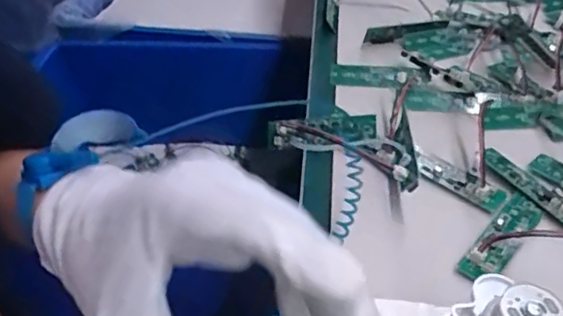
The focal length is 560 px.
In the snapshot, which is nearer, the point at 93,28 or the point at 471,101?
the point at 471,101

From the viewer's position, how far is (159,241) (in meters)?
0.196

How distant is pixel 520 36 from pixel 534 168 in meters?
0.135

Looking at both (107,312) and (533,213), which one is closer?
(107,312)

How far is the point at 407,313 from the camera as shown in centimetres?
29.9

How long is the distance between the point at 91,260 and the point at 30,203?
6.6 centimetres

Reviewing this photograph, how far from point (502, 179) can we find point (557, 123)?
8.3 centimetres

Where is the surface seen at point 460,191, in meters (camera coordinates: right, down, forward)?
(0.118, 0.022, 0.369)

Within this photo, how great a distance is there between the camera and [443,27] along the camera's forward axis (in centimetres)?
52.7

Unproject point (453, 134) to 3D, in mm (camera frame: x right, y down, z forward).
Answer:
(130, -18, 422)

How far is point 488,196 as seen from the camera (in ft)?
1.179

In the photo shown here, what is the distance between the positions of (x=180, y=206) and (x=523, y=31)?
1.180ft

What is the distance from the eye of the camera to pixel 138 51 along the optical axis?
36.10 inches

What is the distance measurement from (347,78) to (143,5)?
1.116 m

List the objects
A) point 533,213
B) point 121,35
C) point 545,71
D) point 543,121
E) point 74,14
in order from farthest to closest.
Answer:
point 74,14
point 121,35
point 545,71
point 543,121
point 533,213

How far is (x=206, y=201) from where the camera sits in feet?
0.630

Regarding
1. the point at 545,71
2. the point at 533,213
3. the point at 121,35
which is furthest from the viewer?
the point at 121,35

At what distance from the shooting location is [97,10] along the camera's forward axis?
112.2cm

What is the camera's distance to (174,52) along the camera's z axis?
91.8 cm

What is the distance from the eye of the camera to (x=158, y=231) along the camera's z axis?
0.195 m

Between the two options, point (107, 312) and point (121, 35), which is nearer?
point (107, 312)

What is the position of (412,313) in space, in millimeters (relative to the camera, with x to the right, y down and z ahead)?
(70, 83, 299)

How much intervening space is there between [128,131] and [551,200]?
264 millimetres
